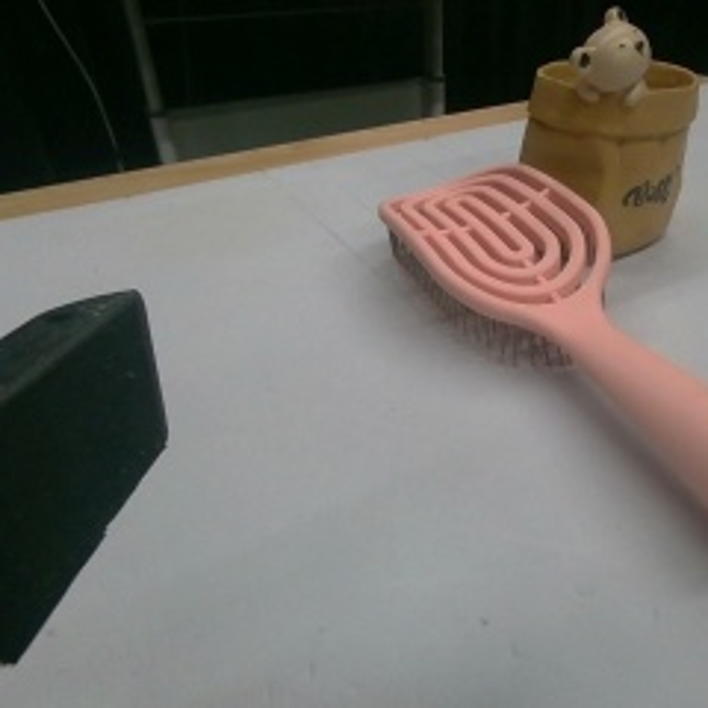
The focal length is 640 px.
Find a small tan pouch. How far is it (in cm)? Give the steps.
Position in the image: (615, 146)
Edge pixels: (552, 63), (680, 190)
Span in pixels = sqrt((680 - 552)^2 + (190 - 63)^2) = 180 px
True span ≈ 8.4 cm
Depth = focal length * true span / span in pixels = 640 * 8.4 / 180 = 29.9 cm
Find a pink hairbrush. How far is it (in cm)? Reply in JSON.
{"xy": [591, 334], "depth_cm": 21.2}
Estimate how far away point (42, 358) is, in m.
0.065
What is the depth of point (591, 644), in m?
0.153
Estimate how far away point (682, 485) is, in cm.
19.4
